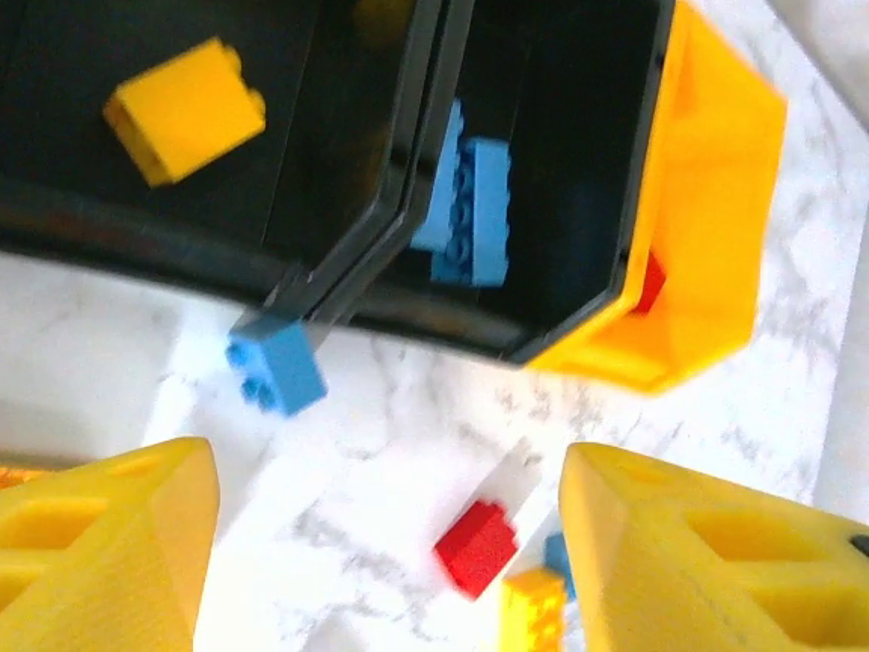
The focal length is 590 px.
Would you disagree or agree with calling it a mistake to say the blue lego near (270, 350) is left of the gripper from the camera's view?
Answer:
disagree
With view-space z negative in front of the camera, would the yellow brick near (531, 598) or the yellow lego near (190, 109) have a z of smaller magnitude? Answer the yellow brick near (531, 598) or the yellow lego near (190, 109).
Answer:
the yellow lego
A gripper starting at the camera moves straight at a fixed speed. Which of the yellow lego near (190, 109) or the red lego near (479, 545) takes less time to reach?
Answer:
the yellow lego
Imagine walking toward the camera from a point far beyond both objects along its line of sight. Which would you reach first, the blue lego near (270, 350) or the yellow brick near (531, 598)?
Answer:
the yellow brick
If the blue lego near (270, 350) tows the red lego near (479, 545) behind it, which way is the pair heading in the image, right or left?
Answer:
left
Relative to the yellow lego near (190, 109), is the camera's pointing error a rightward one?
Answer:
yes
